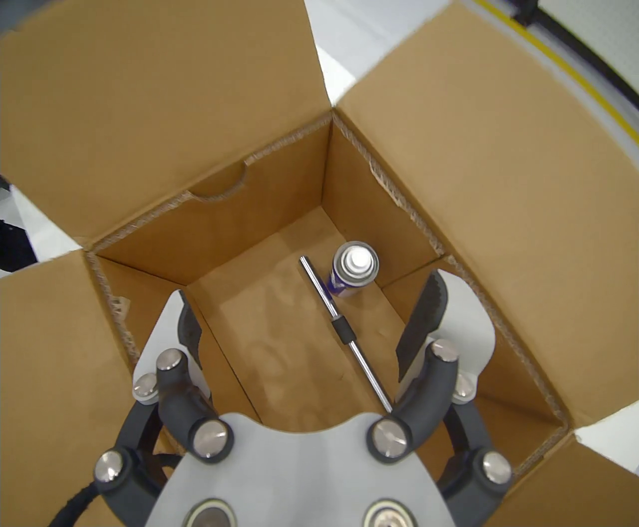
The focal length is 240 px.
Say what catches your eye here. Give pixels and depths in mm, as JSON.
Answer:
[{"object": "box", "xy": [225, 225], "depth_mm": 253}, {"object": "metal rod", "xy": [344, 333], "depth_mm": 291}, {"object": "spray can", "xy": [352, 270], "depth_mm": 220}]

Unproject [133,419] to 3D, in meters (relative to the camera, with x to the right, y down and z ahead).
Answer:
(-0.058, 0.051, 0.075)

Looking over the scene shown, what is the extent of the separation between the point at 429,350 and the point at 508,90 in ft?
0.652

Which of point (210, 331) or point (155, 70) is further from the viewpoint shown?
point (210, 331)

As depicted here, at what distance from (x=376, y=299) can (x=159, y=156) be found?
27.7 centimetres

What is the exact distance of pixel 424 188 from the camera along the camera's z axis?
0.176m

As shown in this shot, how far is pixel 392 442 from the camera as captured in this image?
0.055m

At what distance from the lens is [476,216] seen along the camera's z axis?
0.541ft

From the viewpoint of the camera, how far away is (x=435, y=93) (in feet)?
0.568

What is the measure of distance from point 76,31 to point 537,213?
0.981 ft

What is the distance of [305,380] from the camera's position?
294 mm

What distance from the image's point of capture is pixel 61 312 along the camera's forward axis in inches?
6.09

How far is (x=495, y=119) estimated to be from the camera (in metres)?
0.160

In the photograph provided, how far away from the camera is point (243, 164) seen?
0.197 m

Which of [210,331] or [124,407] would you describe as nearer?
[124,407]

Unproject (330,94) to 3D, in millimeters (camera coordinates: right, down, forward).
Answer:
(30, -277, 387)

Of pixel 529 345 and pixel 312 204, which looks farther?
pixel 312 204

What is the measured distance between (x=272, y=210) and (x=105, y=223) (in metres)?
0.155
